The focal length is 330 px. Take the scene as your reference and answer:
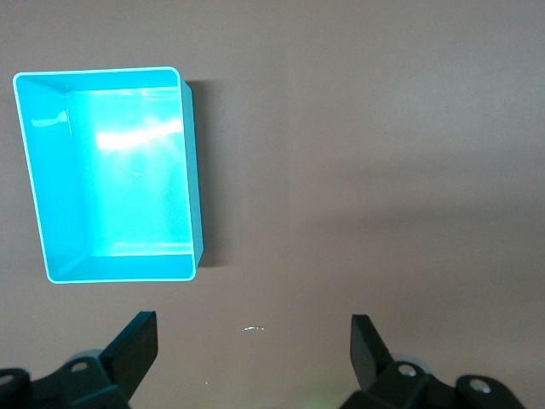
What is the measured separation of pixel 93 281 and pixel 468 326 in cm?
69.7

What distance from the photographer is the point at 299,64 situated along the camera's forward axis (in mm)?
555

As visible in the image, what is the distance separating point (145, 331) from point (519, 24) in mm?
705

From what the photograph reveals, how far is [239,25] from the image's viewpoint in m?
0.54

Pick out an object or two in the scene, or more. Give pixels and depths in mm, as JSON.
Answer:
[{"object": "teal plastic bin", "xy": [192, 170], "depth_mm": 540}]

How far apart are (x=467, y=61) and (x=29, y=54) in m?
0.74

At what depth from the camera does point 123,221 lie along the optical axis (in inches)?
24.07

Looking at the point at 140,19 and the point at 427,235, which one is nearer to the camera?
the point at 140,19

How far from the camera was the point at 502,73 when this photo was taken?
55.6 centimetres

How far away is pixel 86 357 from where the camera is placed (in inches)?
4.50

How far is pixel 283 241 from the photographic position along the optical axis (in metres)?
0.62

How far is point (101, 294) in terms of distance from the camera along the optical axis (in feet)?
2.10

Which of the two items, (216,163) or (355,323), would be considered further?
(216,163)

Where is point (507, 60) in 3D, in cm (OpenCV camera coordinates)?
(39.2, -24.8, 55.2)

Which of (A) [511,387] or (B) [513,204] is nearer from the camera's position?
(B) [513,204]

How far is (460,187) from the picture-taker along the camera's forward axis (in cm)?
59.5

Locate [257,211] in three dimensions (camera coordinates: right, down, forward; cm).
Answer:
(-3.2, 0.7, 60.6)

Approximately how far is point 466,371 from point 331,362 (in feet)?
0.91
